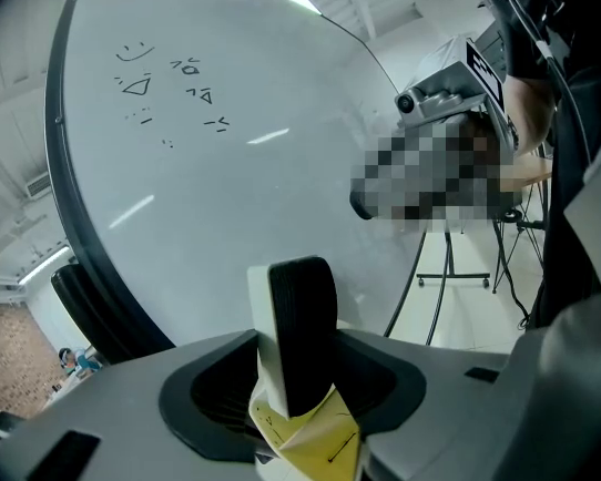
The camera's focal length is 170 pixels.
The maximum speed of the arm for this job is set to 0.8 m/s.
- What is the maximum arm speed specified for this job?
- The maximum arm speed specified for this job is 0.8 m/s.
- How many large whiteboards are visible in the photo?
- There is one large whiteboard visible.
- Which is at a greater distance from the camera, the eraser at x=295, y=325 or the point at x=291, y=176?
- the point at x=291, y=176
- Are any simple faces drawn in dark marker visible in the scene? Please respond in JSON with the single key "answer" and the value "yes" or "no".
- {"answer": "yes"}
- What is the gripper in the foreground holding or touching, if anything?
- The gripper is holding a black and white block that resembles an eraser.
